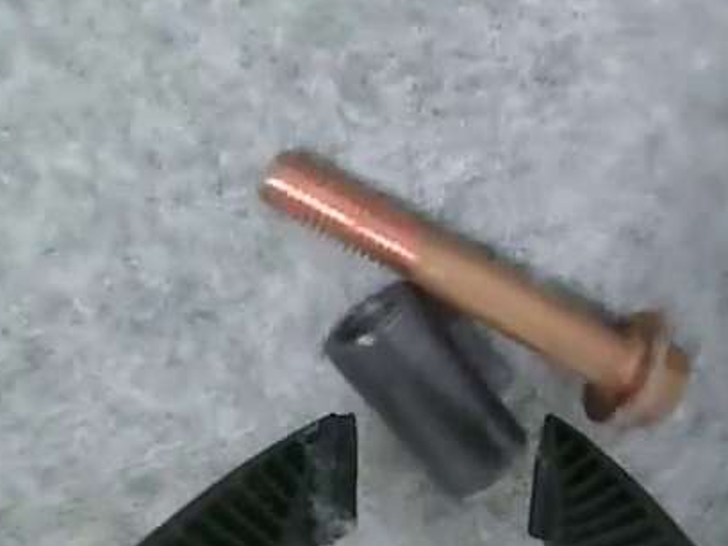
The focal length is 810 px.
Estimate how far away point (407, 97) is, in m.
0.127
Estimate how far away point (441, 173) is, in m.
0.132
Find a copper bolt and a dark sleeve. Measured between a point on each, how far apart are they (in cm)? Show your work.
Copper bolt: pixel (473, 282), depth ≈ 13.2 cm
Dark sleeve: pixel (427, 389), depth ≈ 12.9 cm
Offset across the image ≈ 1.9 cm
Depth offset = 13.2 - 12.9 = 0.3 cm
Distance = √(offset across the image² + depth offset²) = √(1.9² + 0.3²) = 1.9 cm
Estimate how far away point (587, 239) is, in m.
0.139
